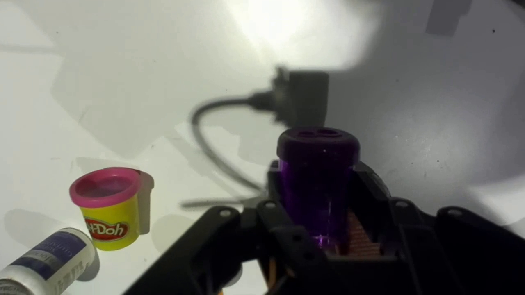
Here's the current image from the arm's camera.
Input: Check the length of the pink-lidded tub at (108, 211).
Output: 3 in.
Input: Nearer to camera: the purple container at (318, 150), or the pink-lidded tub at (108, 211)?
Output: The purple container.
